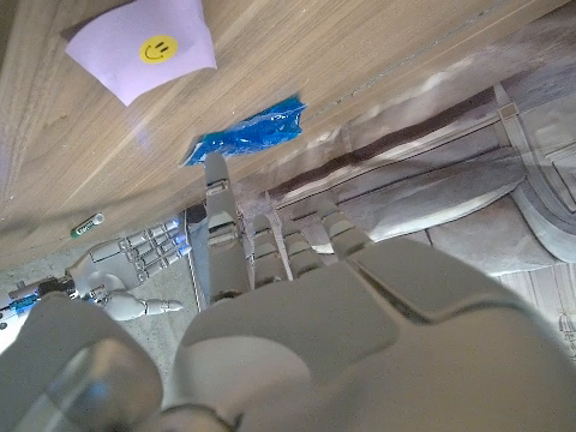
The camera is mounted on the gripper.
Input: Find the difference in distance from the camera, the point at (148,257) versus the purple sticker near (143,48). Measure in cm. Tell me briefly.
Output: Close to 36.1 centimeters.
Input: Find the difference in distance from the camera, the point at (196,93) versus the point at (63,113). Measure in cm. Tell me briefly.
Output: Close to 6.5 centimeters.
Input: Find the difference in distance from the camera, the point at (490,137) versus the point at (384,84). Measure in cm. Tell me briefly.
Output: Close to 12.2 centimeters.
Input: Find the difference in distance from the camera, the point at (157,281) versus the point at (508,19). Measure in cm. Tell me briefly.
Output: Close to 55.5 centimeters.
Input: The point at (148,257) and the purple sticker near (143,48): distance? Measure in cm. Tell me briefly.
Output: Looks like 44.8 centimeters.
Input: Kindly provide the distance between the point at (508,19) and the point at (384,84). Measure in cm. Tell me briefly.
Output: 18.2 centimeters or so.
